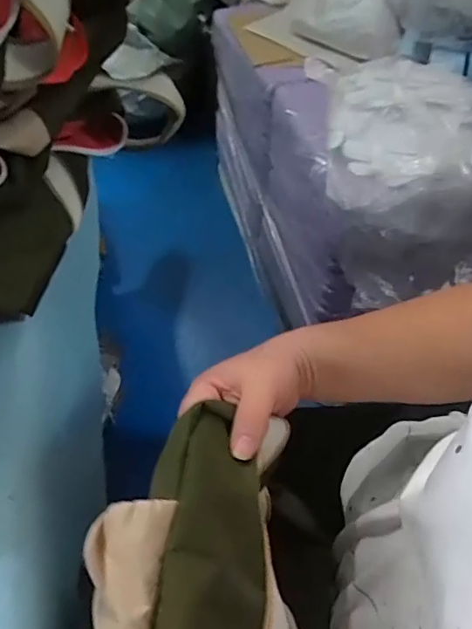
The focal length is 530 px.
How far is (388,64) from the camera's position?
3.024 ft

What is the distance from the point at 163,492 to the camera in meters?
0.31

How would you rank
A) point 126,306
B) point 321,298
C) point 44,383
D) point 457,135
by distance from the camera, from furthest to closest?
point 126,306, point 321,298, point 457,135, point 44,383

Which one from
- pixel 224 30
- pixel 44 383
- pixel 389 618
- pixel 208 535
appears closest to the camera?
pixel 208 535

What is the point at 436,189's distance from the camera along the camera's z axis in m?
0.78

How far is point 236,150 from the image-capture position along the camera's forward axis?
1.32 meters

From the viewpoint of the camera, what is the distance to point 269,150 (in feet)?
3.46

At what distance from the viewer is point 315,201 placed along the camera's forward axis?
88.3 centimetres

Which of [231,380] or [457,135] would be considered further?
[457,135]

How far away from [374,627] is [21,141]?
1.578ft

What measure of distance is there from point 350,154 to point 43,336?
57.5cm

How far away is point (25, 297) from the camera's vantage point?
1.468 ft

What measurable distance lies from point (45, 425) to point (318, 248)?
599 mm

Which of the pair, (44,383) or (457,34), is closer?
(44,383)

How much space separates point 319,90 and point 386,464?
0.75 m

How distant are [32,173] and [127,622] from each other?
1.202 ft

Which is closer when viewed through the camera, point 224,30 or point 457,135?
point 457,135

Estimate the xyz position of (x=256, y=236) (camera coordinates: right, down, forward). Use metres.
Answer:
(0.051, -0.188, 1.298)

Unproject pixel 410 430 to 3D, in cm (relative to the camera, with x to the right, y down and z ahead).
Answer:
(17.7, 11.8, 52.9)

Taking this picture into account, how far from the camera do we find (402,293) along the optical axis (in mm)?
834

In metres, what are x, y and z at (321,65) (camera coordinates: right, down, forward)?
(0.166, -0.483, 1.055)

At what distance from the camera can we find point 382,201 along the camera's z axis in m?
0.80

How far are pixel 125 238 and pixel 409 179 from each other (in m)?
0.80
